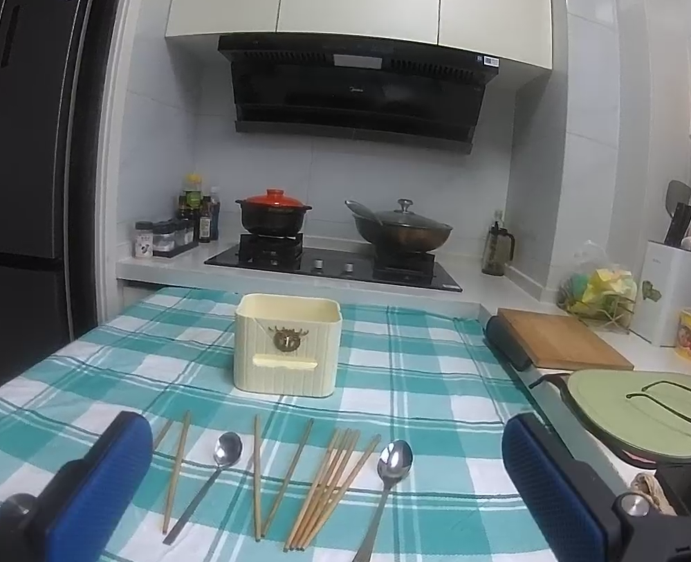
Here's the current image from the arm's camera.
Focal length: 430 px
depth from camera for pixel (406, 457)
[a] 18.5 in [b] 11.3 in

[a]

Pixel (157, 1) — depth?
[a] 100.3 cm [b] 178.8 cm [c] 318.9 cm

[a]

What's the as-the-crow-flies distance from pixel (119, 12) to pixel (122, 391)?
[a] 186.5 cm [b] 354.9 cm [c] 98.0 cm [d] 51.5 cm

[c]

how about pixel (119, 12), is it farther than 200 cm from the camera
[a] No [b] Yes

[a]

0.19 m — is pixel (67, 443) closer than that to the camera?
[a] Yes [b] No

[b]

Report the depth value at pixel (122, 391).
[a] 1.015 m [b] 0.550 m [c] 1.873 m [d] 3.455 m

[b]

